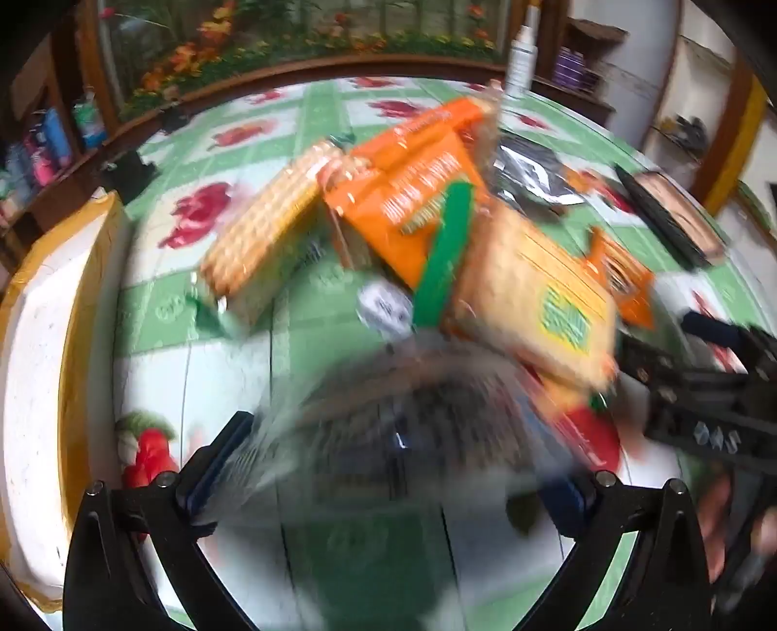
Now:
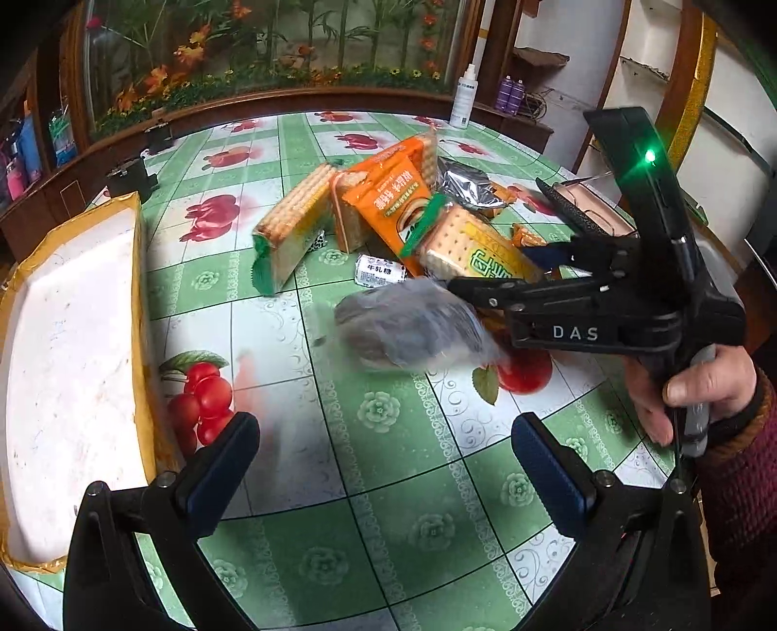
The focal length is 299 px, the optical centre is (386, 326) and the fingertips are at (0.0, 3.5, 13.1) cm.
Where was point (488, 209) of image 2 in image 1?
[559, 205]
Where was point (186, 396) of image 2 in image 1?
[137, 470]
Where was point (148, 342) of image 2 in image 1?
[97, 398]
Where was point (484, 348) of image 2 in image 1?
[534, 464]
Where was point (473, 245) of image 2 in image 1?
[539, 280]
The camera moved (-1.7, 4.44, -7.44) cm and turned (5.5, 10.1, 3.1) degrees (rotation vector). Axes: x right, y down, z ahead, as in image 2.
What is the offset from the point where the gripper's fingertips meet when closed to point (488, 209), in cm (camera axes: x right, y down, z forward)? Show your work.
In image 1: (559, 205)
Lens distortion: too large to triangulate
Depth ≈ 28.7 cm
Right of the camera ≈ 10.8 cm
Down from the camera ≈ -12.4 cm
From the fingertips = (right, down, depth) − fingertips = (10.8, -12.4, 28.7) − (0.0, 3.5, 13.1) = (10.8, -15.9, 15.6) cm
Between the fingers? no
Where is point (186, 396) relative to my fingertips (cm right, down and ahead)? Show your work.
In image 1: (137, 470)
Lens distortion: too large to triangulate
Depth ≈ 13.9 cm
Right of the camera ≈ -11.4 cm
Down from the camera ≈ 4.0 cm
From the fingertips = (right, down, depth) − fingertips = (-11.4, 4.0, 13.9) − (0.0, 3.5, 13.1) = (-11.4, 0.5, 0.8) cm
Between the fingers? no
